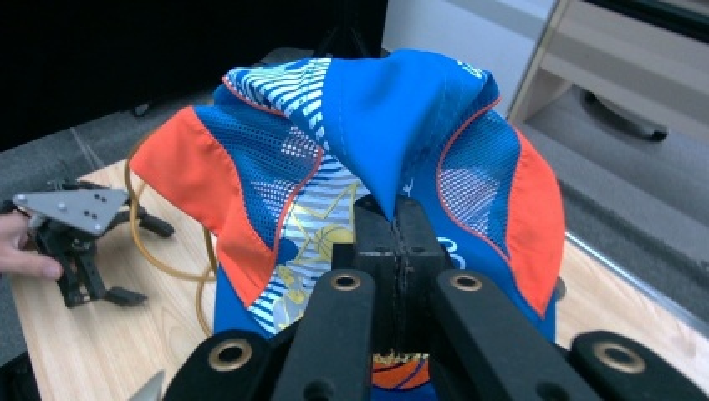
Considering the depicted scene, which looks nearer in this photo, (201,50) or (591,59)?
(591,59)

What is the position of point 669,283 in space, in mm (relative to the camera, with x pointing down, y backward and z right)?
(269, -1168, 1022)

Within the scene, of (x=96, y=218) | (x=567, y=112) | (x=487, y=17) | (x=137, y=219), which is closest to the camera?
(x=96, y=218)

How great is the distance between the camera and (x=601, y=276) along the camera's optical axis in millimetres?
479

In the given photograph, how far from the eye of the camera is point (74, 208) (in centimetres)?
34.6

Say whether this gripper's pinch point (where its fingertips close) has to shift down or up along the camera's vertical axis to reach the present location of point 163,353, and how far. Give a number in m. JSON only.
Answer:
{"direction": "down", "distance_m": 0.160}

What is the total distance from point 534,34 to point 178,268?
137.7 centimetres

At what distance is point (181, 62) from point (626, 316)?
66.53 inches

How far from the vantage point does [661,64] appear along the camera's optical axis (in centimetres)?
109.3

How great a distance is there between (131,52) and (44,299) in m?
1.27

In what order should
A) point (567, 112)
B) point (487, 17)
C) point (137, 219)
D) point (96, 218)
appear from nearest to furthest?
point (96, 218) → point (137, 219) → point (487, 17) → point (567, 112)

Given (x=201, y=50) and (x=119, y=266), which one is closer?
(x=119, y=266)

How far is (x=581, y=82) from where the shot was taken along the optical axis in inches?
50.64

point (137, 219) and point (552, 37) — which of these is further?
point (552, 37)

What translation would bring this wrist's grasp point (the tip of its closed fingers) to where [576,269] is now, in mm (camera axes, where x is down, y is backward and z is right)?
(87, -371, 288)

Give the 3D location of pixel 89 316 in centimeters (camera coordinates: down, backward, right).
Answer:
(13.4, -41.5, -30.4)

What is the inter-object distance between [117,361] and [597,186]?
1.62m

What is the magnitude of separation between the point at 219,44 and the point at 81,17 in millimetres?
506

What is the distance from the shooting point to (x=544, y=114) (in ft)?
5.65

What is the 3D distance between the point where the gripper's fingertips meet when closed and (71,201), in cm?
36.5

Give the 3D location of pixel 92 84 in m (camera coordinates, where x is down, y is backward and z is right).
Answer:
(-0.439, -1.365, -0.988)

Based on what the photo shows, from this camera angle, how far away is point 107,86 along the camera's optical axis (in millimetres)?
1403

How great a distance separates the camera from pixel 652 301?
1.507ft

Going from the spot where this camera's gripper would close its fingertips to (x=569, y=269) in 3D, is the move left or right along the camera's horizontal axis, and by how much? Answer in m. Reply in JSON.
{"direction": "right", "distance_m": 0.279}

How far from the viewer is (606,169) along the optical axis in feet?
4.90

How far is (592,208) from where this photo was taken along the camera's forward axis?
135.4cm

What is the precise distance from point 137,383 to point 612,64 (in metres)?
1.49
